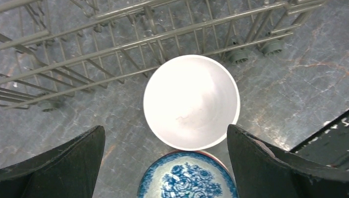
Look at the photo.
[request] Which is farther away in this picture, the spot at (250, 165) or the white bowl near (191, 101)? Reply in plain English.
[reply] the white bowl near (191, 101)
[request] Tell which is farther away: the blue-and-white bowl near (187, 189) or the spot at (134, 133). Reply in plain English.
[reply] The more distant is the spot at (134, 133).
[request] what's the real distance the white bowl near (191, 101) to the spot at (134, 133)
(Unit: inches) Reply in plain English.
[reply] Straight line: 5.0 in.
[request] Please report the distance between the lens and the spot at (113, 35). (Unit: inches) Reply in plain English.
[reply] Depth: 15.3 in.
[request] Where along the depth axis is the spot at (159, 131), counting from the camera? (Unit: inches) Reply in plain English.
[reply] Roughly 9.9 in.
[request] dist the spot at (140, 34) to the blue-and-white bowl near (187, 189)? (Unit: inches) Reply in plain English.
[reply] About 10.7 in apart.
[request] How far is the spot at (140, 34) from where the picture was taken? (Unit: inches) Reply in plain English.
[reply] About 15.1 in from the camera.
